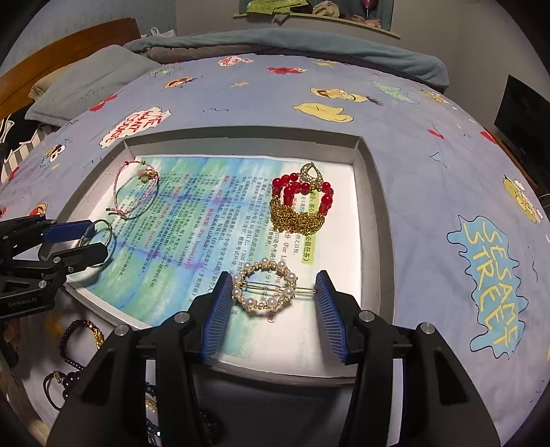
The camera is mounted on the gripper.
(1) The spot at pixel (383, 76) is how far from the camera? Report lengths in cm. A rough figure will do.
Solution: Approx. 60 centimetres.
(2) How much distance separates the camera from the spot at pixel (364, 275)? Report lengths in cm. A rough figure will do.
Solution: Approx. 13 centimetres.
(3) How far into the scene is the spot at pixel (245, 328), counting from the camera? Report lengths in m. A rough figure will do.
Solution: Approx. 0.11 metres.
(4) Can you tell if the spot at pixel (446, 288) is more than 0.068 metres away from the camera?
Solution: Yes.
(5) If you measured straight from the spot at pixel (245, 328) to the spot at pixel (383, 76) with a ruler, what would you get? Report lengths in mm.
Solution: Approx. 939 millimetres.
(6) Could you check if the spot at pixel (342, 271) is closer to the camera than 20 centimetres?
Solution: Yes.
